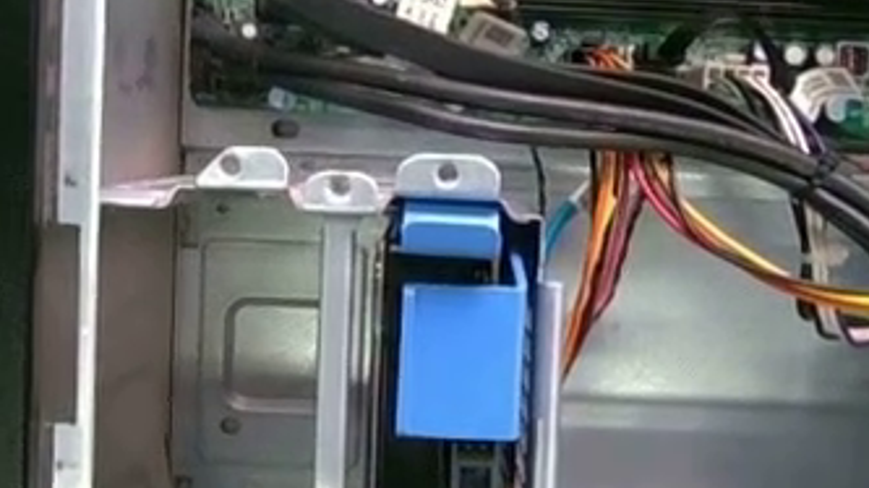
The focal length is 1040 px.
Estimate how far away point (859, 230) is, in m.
0.25
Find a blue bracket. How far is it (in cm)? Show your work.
Pixel: (460, 387)
Endpoints: (463, 204), (463, 439)
Size in pixels = 439 − 204 = 235 px
Real size ≈ 4.0 cm
Depth = focal length × real size / size in pixels = 1040 × 4.0 / 235 = 17.7 cm
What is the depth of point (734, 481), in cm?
33.7
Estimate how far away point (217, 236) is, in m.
0.33
